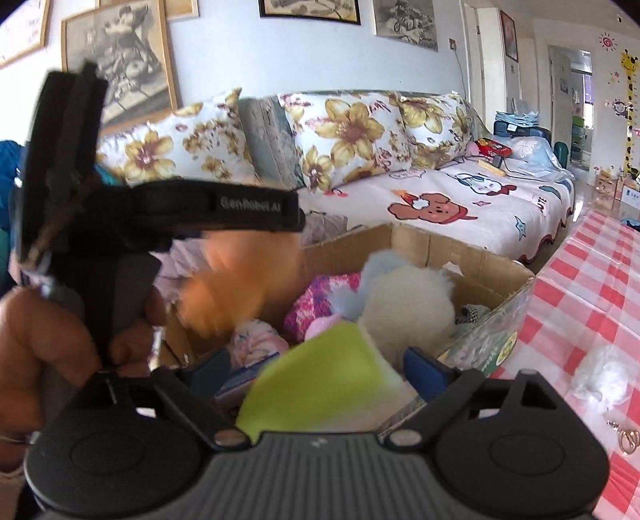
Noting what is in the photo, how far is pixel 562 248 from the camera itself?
417 millimetres

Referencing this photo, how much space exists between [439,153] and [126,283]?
4.245 ft

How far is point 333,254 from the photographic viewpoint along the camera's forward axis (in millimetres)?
327

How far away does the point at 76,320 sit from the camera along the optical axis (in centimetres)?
8.5

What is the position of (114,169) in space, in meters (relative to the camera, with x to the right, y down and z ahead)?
(-0.489, -0.266, 0.556)

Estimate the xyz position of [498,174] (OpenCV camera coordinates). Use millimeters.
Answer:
(810, -481, 1113)

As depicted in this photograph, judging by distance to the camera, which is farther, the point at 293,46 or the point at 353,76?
the point at 353,76

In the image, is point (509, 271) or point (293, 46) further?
point (293, 46)

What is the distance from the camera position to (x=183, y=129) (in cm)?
63.9

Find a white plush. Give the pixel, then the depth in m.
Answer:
(408, 308), 0.198 m

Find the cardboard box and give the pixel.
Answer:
(472, 260)

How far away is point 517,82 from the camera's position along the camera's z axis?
1947mm

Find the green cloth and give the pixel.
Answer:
(320,392)

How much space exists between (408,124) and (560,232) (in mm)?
824

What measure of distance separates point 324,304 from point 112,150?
678 mm

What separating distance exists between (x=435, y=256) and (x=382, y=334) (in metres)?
0.157

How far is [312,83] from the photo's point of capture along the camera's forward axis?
1.026 metres

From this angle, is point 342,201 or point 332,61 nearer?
point 342,201

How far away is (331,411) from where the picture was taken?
0.108m

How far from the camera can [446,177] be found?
1031mm
